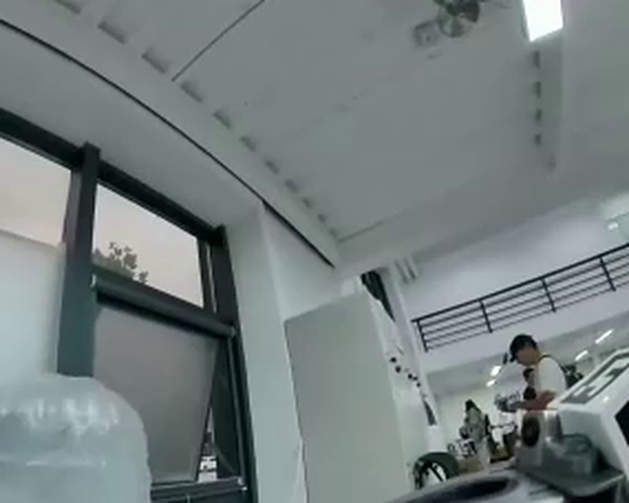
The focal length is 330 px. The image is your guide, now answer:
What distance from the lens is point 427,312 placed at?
339.00 inches

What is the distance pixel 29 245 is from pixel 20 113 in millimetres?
658

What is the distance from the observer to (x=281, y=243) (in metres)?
2.15

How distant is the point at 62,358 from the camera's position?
0.75 meters

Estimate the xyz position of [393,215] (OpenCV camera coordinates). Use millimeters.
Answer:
(651, -304, 3008)

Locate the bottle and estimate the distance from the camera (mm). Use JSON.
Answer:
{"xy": [51, 459], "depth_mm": 212}

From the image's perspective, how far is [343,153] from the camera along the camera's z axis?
2.32m

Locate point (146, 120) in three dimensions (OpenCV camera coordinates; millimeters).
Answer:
(-680, -625, 1385)

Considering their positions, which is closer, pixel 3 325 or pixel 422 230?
pixel 3 325

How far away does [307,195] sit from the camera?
8.500 feet

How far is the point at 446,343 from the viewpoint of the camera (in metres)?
8.23

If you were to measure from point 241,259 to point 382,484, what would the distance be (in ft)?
4.46

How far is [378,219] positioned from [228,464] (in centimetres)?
228.3

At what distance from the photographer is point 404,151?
94.80 inches

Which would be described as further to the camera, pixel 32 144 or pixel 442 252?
pixel 442 252

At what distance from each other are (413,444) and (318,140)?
5.665ft

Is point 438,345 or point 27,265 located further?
point 438,345

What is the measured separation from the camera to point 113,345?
1.04 meters
